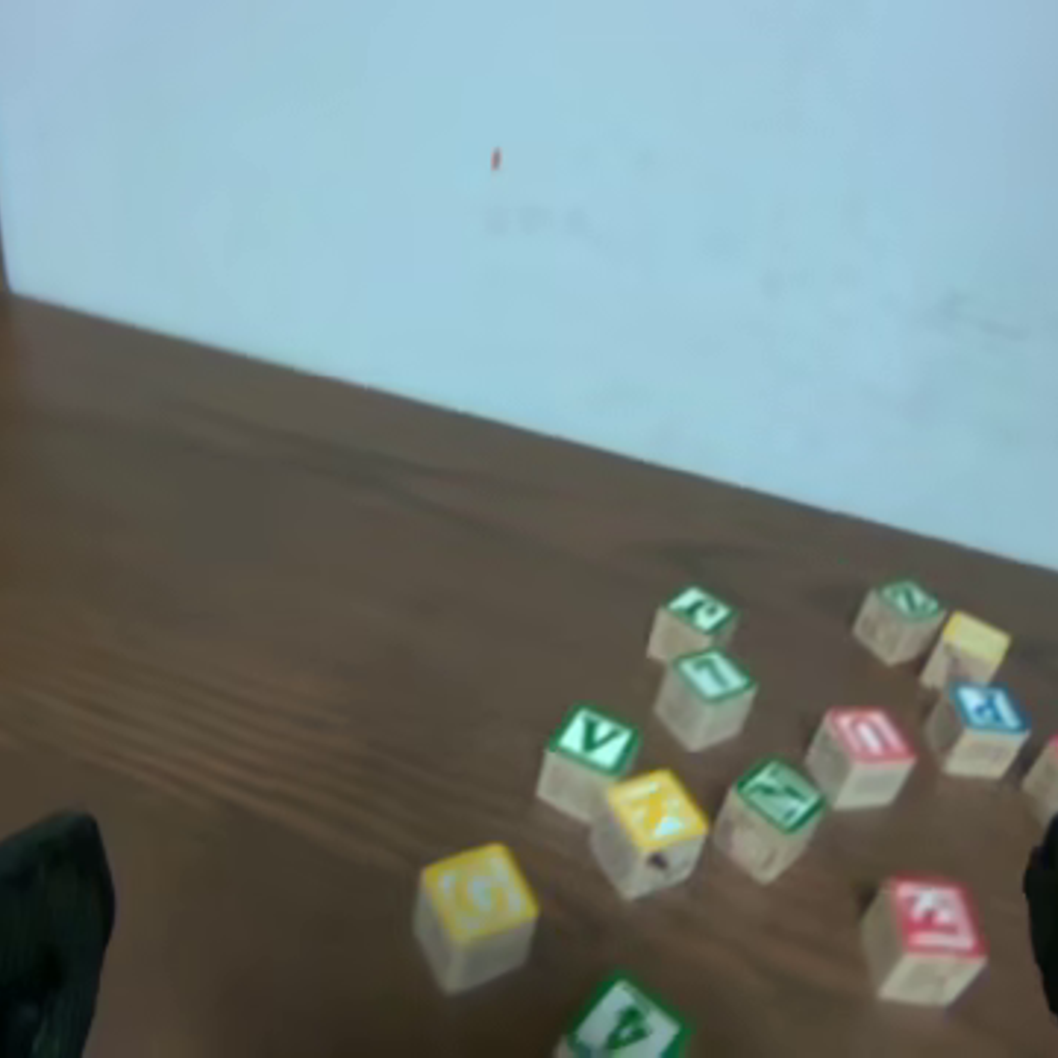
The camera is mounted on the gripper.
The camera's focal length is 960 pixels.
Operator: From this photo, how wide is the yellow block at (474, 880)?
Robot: about 3.0 centimetres
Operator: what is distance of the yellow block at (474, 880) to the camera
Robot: about 31.5 centimetres
